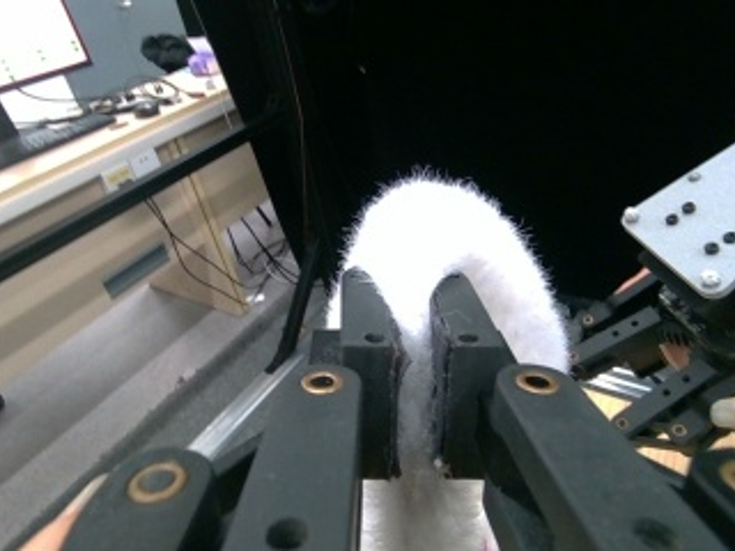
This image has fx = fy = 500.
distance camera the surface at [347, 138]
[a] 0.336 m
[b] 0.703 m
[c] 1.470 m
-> c
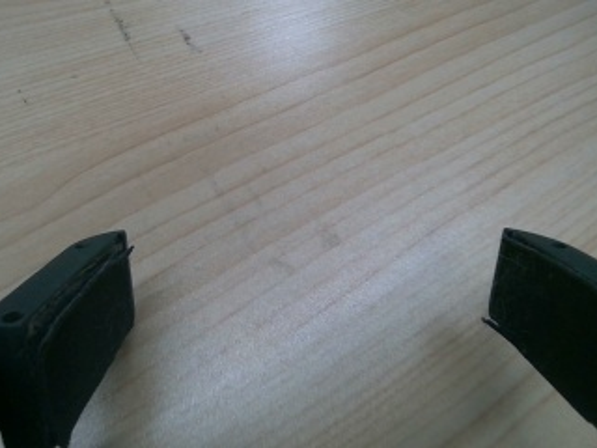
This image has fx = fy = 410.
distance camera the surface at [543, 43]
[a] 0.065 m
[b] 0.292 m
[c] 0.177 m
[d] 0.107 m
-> c
